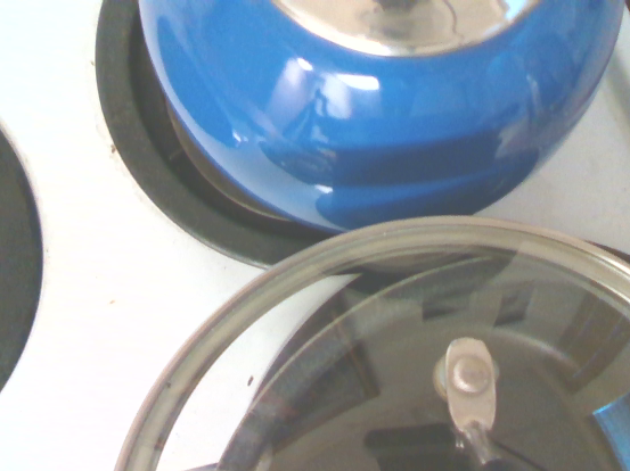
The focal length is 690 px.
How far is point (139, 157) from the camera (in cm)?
28.6
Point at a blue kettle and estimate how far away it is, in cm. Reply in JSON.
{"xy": [350, 114], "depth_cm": 19.1}
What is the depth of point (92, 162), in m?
0.290
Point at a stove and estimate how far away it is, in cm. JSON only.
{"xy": [135, 275], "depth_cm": 28.7}
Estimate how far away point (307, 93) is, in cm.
18.9
